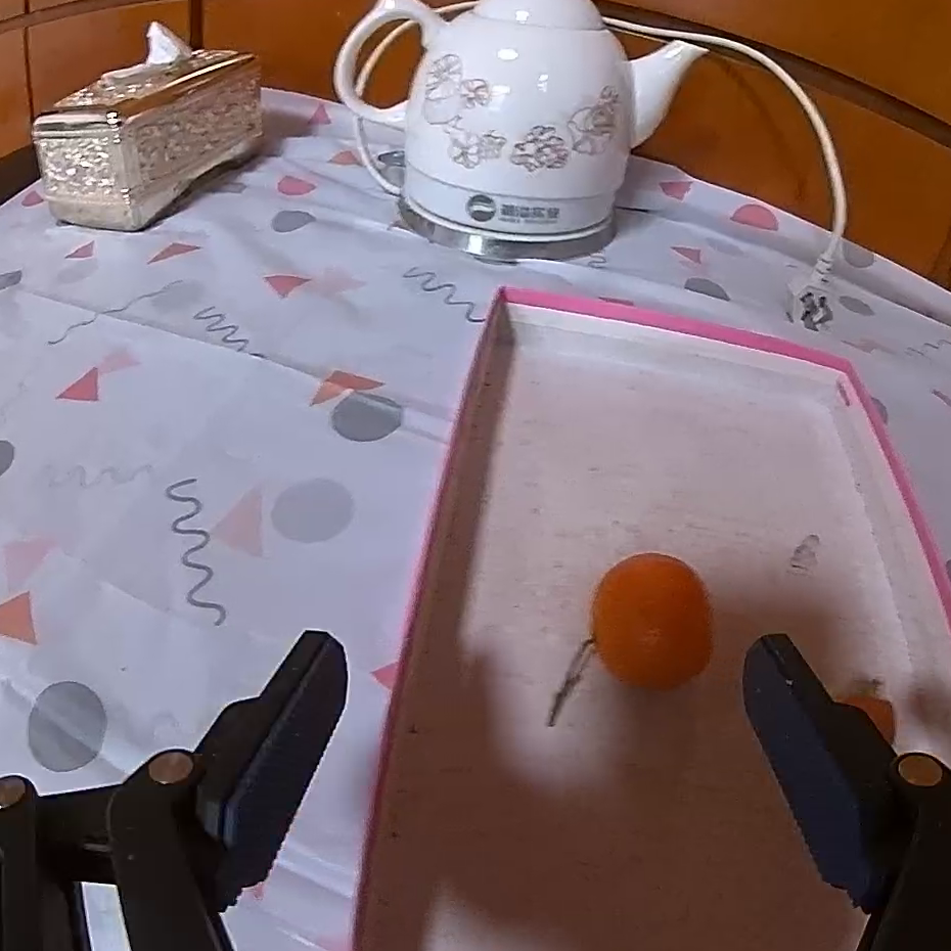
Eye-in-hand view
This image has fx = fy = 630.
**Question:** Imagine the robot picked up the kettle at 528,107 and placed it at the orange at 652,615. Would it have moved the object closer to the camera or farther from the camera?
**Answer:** closer

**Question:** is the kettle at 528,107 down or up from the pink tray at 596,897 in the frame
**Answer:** up

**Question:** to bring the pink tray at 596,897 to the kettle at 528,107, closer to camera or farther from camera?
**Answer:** farther

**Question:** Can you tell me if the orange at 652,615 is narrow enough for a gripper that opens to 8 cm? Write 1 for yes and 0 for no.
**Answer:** 1

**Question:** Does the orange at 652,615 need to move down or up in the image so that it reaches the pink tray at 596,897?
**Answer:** down

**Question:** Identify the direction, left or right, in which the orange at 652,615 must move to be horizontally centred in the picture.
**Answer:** left

